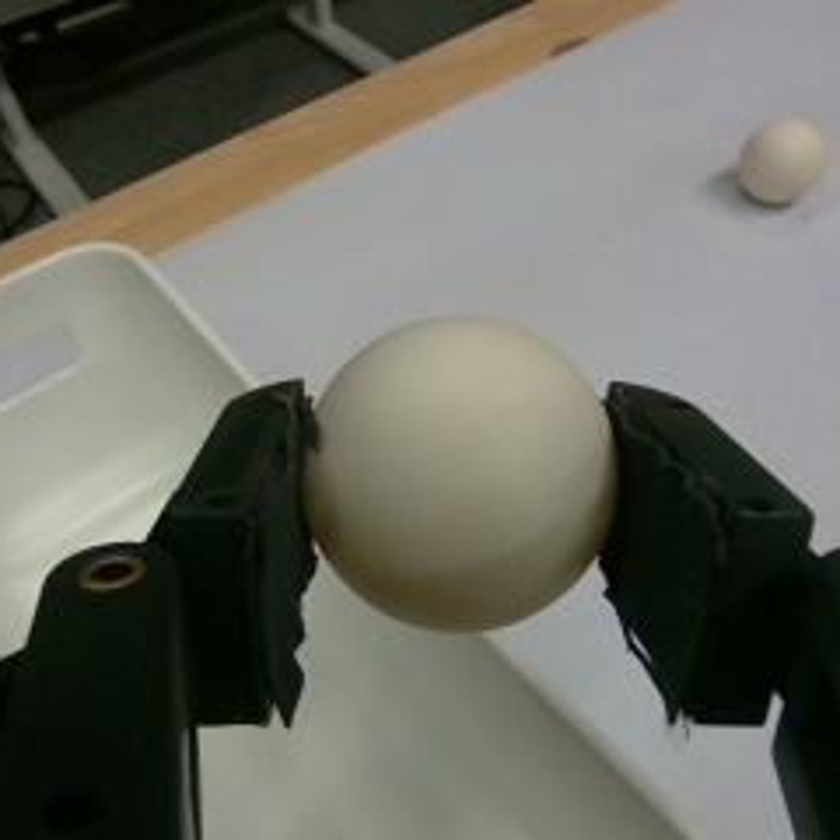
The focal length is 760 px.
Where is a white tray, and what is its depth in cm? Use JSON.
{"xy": [22, 414], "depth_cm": 26.6}
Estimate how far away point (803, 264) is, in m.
0.358
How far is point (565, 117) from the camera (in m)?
0.447
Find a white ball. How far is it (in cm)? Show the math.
Location: (785, 152)
Endpoints: (740, 162), (827, 162)
Size in the image = 827 - 740 = 87 px
Physical size ≈ 3.9 cm
Depth = focal length × physical size / size in the image = 760 × 3.9 / 87 = 34.1 cm
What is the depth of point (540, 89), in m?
0.466
